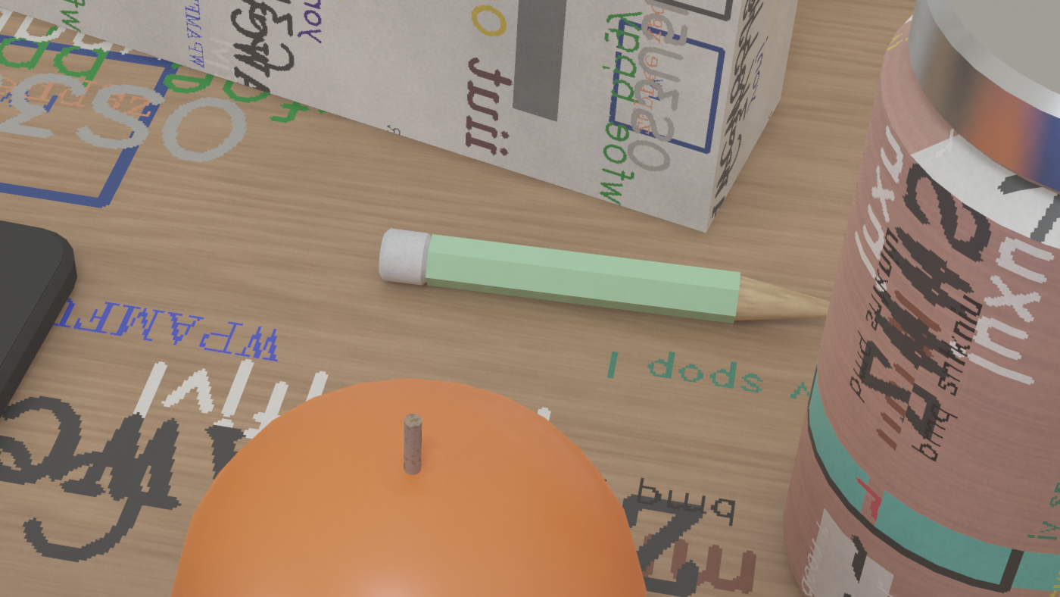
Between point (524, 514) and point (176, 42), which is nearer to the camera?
point (524, 514)

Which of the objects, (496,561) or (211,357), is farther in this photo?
(211,357)

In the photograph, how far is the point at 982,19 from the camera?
26.0 cm

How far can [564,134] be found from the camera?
413 mm

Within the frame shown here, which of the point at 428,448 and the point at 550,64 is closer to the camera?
the point at 428,448

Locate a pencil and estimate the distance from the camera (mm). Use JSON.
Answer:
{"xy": [587, 279], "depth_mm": 391}

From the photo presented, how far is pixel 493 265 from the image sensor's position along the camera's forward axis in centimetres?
39.2

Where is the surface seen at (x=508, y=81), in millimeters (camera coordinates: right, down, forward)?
(-5, -46, 410)

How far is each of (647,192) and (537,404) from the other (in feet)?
0.202

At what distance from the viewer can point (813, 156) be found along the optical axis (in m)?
0.437

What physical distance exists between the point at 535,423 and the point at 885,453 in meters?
0.055

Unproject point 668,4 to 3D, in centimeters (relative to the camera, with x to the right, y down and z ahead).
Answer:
(2.7, -5.8, 38.1)

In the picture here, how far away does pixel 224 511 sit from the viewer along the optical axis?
0.922 feet

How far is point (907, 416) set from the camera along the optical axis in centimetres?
29.3

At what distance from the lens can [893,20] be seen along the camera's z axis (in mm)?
476

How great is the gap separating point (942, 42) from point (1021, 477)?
0.225ft

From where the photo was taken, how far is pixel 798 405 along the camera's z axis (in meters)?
0.381

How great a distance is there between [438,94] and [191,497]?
0.112 metres
